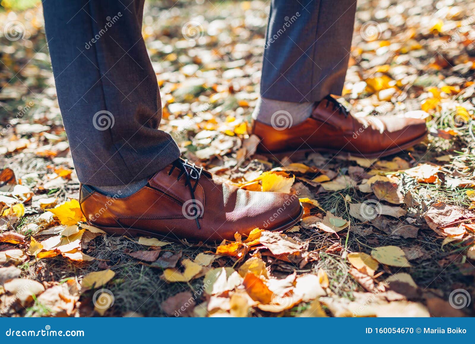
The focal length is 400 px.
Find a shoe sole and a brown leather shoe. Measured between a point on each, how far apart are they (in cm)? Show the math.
Shoe sole: at (177, 240), depth ≈ 53.4 cm
Brown leather shoe: at (189, 208), depth ≈ 52.3 cm
Gap in the image plane ≈ 4.7 cm
Depth gap = 53.4 − 52.3 = 1.1 cm
Distance = √(gap in the image plane² + depth gap²) = √(4.7² + 1.1²) = 4.8 cm
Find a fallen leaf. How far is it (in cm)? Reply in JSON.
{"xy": [60, 298], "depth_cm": 45.6}
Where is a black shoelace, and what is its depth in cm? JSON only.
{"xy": [188, 177], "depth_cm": 52.6}
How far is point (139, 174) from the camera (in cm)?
50.0
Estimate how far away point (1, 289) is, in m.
0.46
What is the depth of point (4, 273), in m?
0.48
